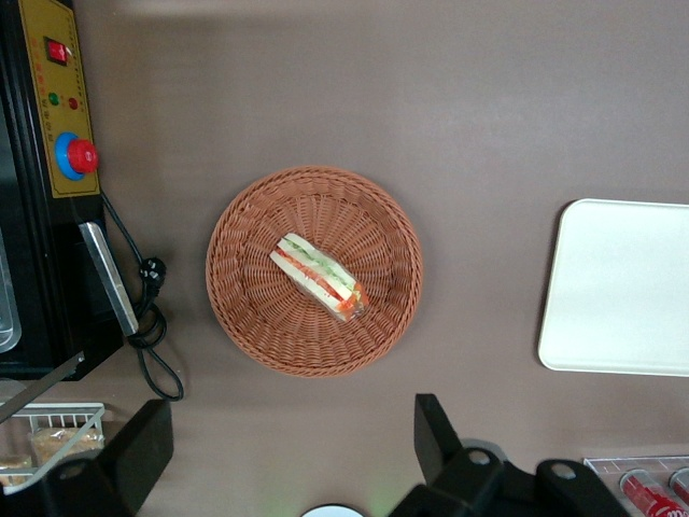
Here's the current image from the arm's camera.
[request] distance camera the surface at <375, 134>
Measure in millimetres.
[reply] Looks like 578 millimetres.
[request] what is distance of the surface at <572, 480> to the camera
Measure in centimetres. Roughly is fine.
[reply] Close to 9 centimetres.
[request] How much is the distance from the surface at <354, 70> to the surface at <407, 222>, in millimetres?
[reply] I get 217 millimetres.
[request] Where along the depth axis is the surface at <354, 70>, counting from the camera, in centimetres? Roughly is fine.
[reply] Close to 56 centimetres.
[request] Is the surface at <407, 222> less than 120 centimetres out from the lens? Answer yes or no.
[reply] yes
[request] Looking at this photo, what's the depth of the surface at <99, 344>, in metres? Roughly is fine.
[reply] Around 0.57 metres.
